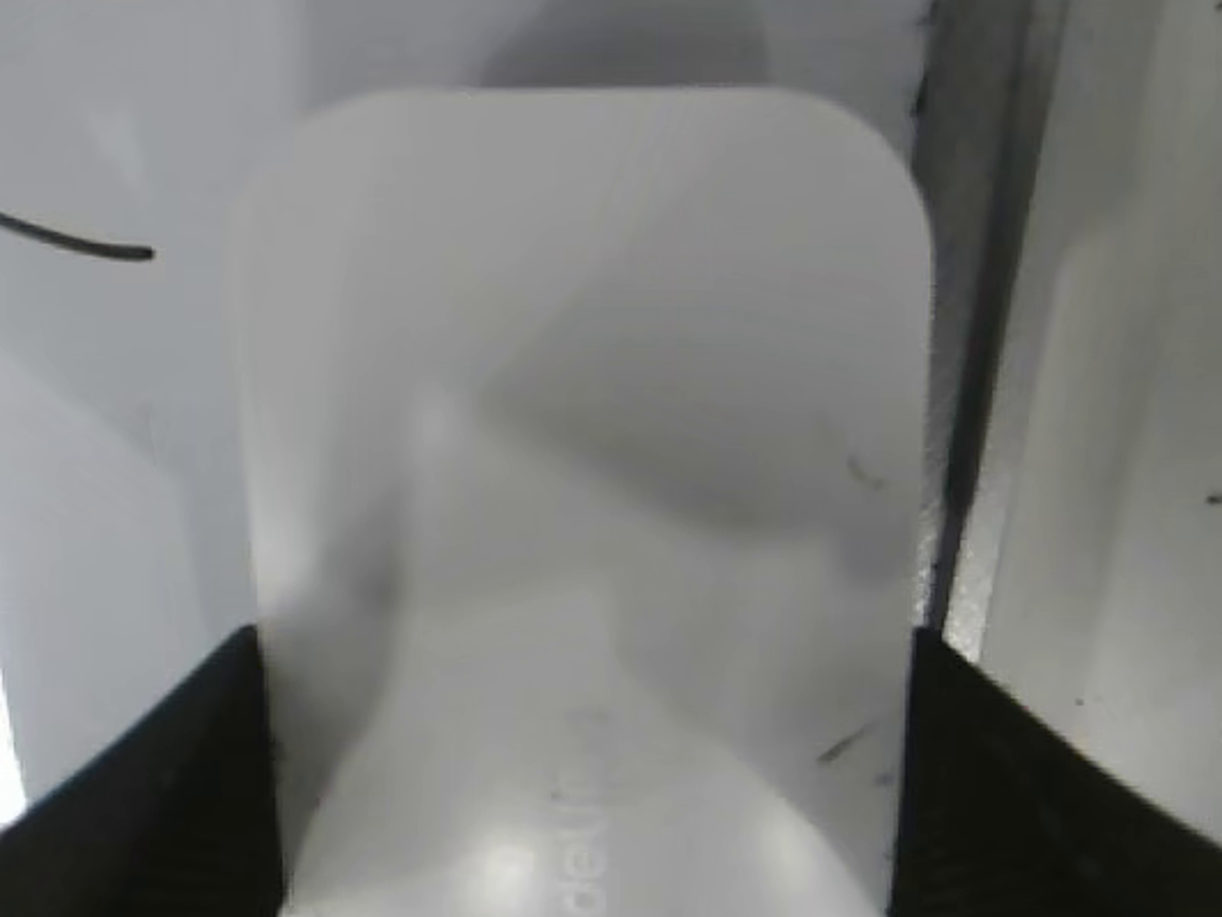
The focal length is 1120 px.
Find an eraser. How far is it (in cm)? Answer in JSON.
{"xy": [589, 460], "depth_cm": 9.9}
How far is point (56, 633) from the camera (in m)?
0.162
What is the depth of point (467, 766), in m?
0.106
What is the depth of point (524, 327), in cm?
9.7
